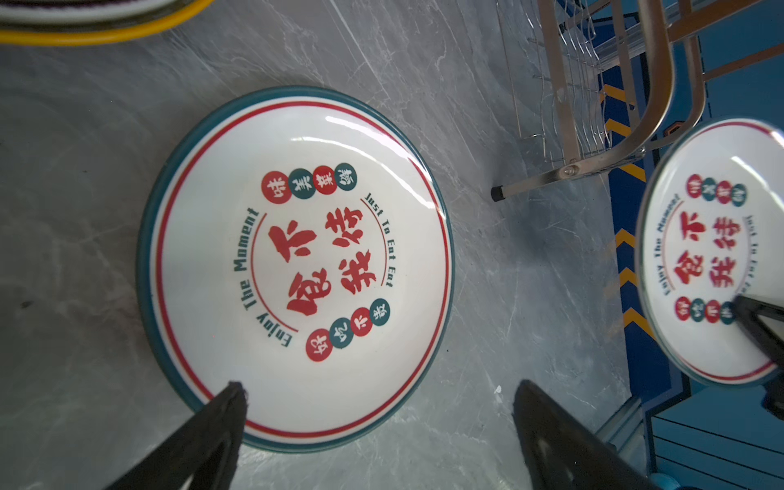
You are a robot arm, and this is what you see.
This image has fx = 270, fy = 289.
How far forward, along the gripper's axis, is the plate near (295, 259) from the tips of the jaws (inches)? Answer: The plate near (295, 259): 3.2in.
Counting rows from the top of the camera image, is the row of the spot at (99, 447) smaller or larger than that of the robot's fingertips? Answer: The row number is larger for the spot at (99, 447).
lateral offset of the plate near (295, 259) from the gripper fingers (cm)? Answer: Estimate: 5.3cm left.
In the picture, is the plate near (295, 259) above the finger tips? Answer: Yes.
